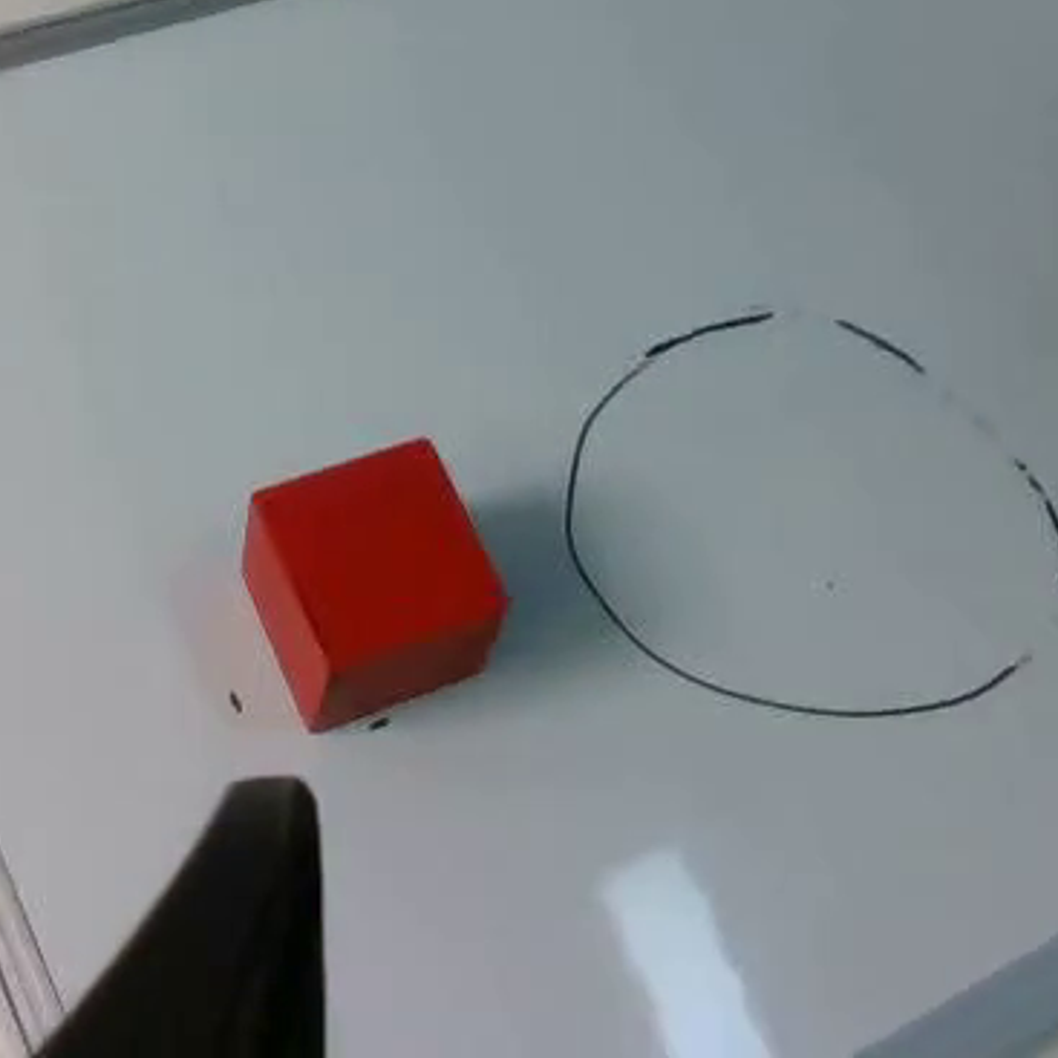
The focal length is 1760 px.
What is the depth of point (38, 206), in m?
0.530
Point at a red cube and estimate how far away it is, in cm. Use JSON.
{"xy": [373, 580], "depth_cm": 42.2}
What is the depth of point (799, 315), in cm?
54.6
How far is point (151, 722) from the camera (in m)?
0.451
